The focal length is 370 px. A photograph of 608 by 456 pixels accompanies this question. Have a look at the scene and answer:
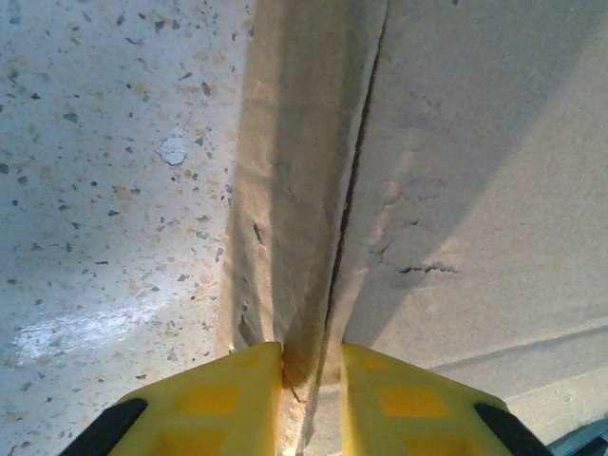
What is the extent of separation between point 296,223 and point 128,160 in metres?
0.051

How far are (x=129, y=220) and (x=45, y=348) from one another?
4.5cm

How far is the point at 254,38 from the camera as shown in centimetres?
10.4

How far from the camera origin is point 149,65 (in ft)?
0.316

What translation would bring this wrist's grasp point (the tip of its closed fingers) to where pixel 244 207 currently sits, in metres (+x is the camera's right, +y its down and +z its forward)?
(-0.019, -0.040, 0.019)

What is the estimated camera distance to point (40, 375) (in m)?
0.108

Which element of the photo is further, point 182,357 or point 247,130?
point 182,357

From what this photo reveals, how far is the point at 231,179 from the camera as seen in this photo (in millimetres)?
117

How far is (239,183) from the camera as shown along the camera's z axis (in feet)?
0.374

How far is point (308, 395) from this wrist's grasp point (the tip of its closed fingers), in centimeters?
0.8

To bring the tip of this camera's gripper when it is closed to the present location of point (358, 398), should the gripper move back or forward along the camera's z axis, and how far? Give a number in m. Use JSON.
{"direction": "back", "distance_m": 0.028}

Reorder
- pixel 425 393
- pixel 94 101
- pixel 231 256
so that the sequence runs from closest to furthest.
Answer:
pixel 425 393 → pixel 94 101 → pixel 231 256

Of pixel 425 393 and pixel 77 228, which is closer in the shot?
pixel 425 393

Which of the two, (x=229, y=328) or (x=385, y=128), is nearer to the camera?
(x=385, y=128)

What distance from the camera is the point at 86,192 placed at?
9.9 centimetres

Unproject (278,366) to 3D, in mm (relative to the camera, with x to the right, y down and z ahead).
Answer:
(-6, 32, 85)

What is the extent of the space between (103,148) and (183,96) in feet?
0.085

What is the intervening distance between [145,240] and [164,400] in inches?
2.29

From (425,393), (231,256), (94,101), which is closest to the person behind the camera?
(425,393)

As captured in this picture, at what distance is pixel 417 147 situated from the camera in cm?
8.1

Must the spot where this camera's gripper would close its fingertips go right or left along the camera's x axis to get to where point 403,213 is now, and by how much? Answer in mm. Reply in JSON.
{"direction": "right", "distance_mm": 22}

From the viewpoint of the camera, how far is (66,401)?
0.114 meters

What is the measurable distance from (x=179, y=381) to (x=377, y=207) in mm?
53

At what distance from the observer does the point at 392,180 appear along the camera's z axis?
8.0 centimetres

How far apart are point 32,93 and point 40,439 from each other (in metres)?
0.103

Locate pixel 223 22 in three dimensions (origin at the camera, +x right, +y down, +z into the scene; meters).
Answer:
(-0.022, -0.057, 0.102)

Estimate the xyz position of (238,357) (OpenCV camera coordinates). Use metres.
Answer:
(-0.014, 0.028, 0.081)
